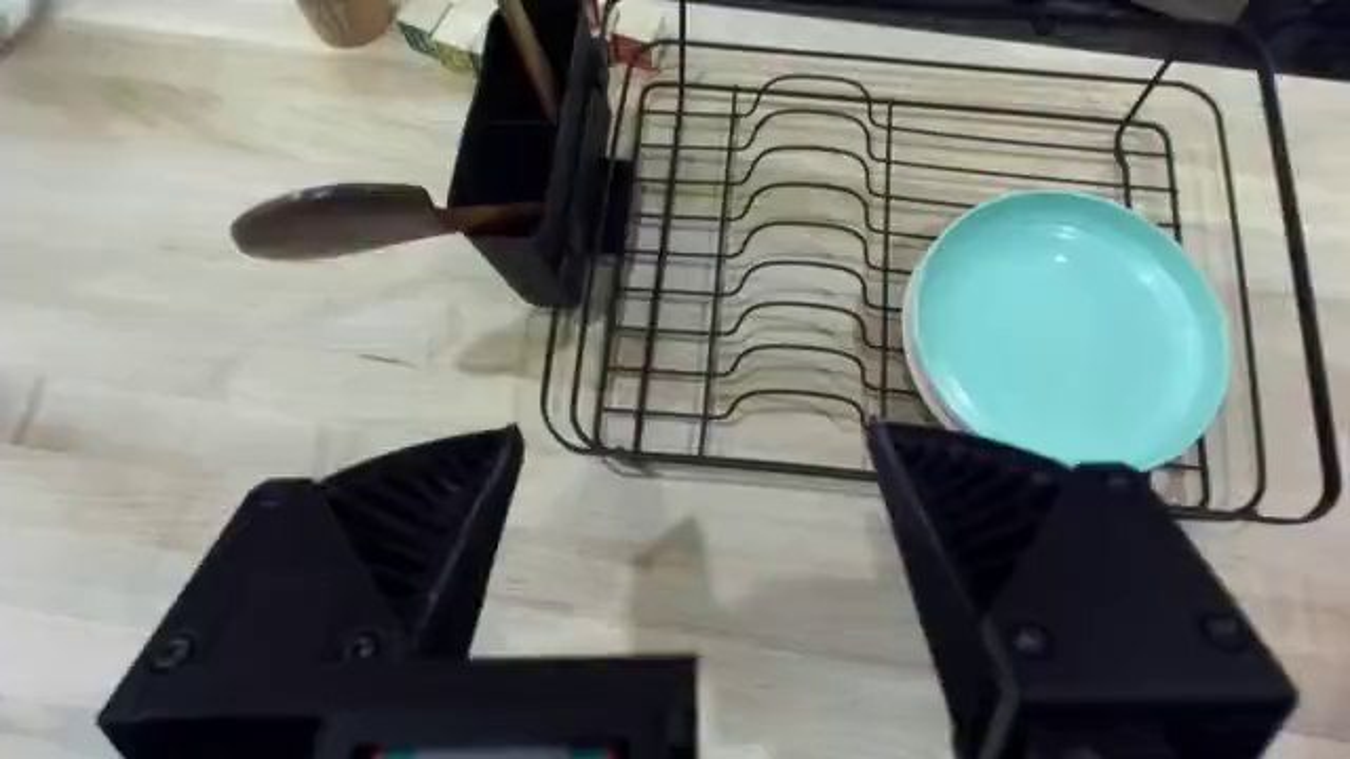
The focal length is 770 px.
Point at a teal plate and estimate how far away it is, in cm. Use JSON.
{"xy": [1070, 334], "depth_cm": 45.8}
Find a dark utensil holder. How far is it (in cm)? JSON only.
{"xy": [532, 159], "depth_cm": 45.8}
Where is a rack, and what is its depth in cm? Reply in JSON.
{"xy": [798, 161], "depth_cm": 54.7}
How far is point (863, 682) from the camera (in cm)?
43.8
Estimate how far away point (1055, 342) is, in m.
0.456
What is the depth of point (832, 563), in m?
0.459
